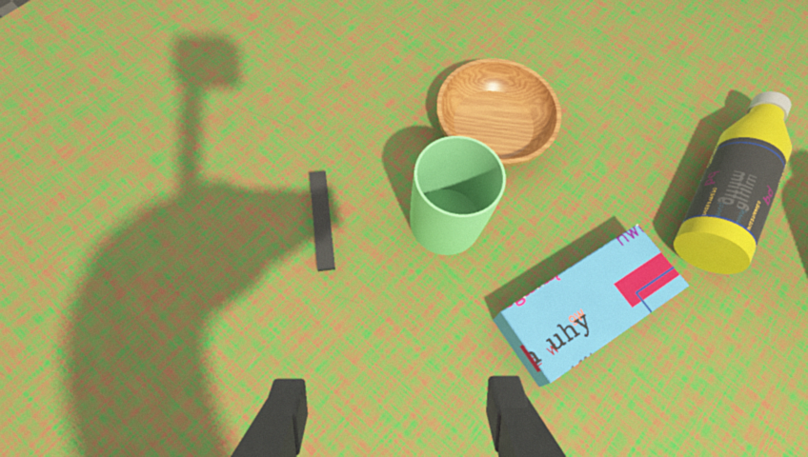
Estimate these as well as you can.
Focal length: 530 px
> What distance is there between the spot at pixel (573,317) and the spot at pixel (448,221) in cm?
11.8 cm
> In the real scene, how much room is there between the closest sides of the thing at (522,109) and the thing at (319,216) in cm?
10.4 cm
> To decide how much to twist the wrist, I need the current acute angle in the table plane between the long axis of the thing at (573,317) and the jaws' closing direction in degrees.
31 degrees
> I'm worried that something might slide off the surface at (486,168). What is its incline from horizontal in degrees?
89 degrees
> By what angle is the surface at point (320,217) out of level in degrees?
0 degrees
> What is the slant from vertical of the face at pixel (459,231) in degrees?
1 degree
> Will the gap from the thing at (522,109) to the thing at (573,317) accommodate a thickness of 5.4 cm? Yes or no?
Yes
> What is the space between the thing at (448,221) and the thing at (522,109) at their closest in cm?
2.1 cm
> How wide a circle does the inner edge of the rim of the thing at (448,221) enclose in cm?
6.0 cm
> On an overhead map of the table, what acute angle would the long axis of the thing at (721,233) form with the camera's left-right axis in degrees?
58 degrees
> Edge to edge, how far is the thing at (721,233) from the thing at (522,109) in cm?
12.1 cm
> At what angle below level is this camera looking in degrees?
67 degrees
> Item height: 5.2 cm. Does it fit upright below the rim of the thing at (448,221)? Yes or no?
Yes
